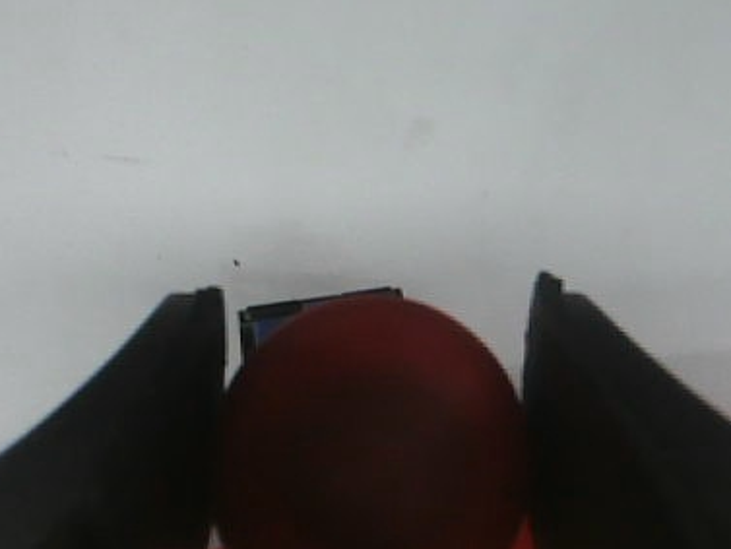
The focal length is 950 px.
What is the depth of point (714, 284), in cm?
26.8
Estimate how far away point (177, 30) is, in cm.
26.2
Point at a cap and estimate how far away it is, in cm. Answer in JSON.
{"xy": [373, 484], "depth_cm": 10.4}
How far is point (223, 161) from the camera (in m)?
0.256
